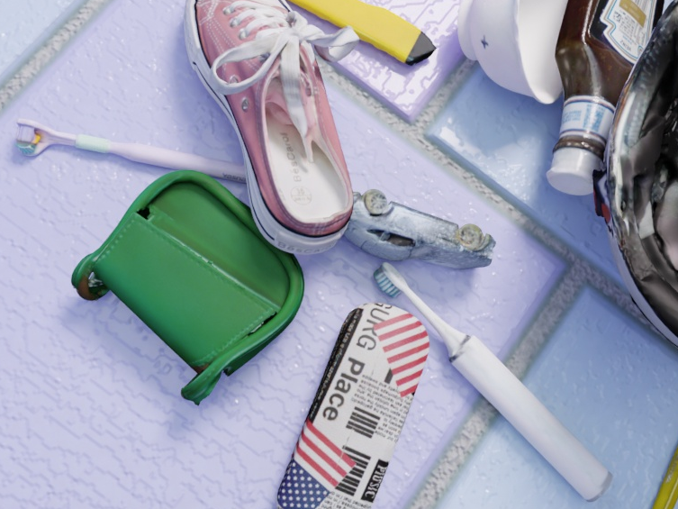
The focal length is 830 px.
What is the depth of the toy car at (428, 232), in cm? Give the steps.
Endpoints: (352, 212), (491, 262)
Actual size: about 10.4 cm
Size in the image = sqrt((491 - 352)^2 + (262 - 212)^2) = 148 px
Depth = focal length * actual size / size in the image = 830 * 10.4 / 148 = 58.3 cm
